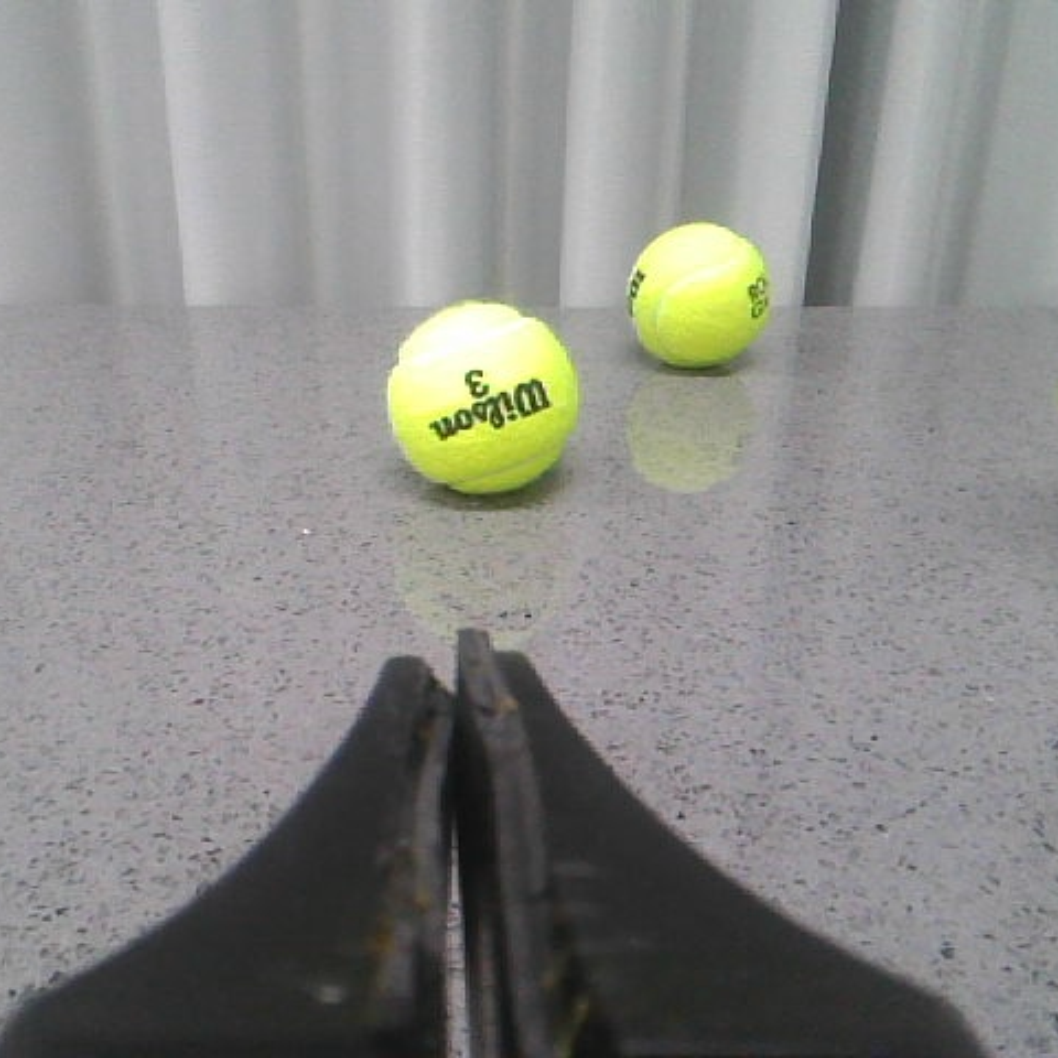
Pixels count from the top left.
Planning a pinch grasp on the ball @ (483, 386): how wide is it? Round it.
6 cm

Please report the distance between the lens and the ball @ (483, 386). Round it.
35 cm

